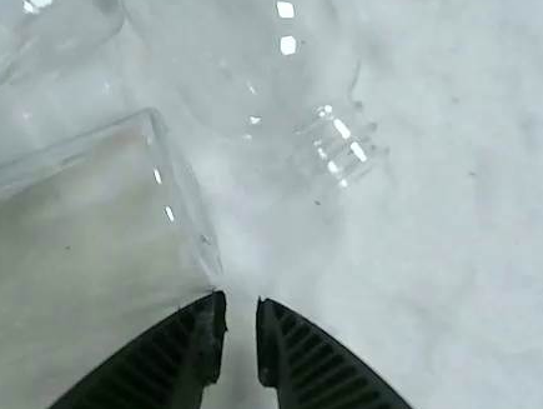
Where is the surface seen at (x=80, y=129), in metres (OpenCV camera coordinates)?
(-0.051, -0.020, 0.150)

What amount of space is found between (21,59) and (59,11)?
0.02 metres

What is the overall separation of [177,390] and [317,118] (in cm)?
7.8

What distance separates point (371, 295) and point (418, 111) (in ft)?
0.16

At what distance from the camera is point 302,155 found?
0.15m

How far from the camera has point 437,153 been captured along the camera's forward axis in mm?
146

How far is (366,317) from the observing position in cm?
14.1

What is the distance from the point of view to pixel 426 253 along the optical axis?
0.14 metres

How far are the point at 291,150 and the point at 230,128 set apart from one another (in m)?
0.02

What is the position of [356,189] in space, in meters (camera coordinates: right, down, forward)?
(0.022, -0.004, 0.146)

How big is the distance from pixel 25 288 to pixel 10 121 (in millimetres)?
44

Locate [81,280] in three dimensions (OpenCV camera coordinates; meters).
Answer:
(-0.049, 0.020, 0.144)

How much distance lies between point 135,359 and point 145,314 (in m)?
0.04

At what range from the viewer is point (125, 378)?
10.0 cm

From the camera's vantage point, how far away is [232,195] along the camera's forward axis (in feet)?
0.49

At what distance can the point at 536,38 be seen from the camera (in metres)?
0.15

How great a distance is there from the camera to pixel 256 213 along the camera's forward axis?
148 millimetres

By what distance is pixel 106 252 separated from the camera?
0.14 m
